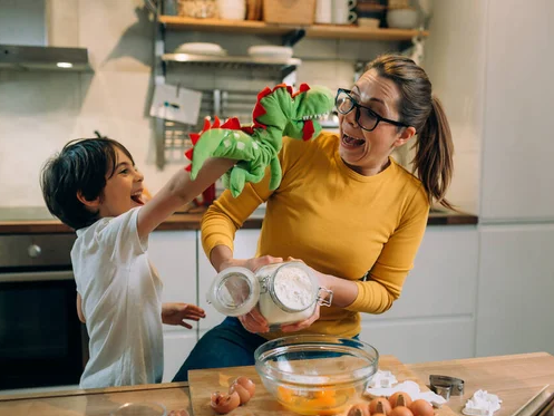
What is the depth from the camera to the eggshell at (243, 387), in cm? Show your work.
Edges: (232, 381), (253, 395)
Physical size across the line of sight ~ 4.2 cm
Size in the image = sqrt((253 - 232)**2 + (395 - 381)**2) = 25 px
Focal length ~ 640 px
Distance = focal length * physical size / size in the image = 640 * 4.2 / 25 = 107.5 cm
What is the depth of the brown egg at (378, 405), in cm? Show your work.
Edges: (368, 406), (391, 406)
Physical size across the line of sight ~ 3.4 cm
Size in the image = 391 - 368 = 23 px
Distance = focal length * physical size / size in the image = 640 * 3.4 / 23 = 94.6 cm
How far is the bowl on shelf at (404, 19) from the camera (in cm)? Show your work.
Edges: (386, 18), (418, 18)
Physical size across the line of sight ~ 14.5 cm
Size in the image = 418 - 386 = 32 px
Distance = focal length * physical size / size in the image = 640 * 14.5 / 32 = 290.0 cm
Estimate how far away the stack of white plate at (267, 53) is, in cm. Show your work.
Edges: (247, 51), (293, 54)
Physical size across the line of sight ~ 19.0 cm
Size in the image = sqrt((293 - 247)**2 + (54 - 51)**2) = 46 px
Distance = focal length * physical size / size in the image = 640 * 19.0 / 46 = 264.3 cm
